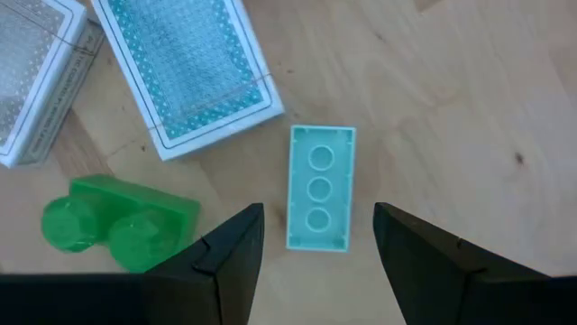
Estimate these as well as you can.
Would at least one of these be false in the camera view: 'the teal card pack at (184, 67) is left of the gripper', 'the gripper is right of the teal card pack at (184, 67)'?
no
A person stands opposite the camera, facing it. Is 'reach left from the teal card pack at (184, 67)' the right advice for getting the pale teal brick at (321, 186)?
yes
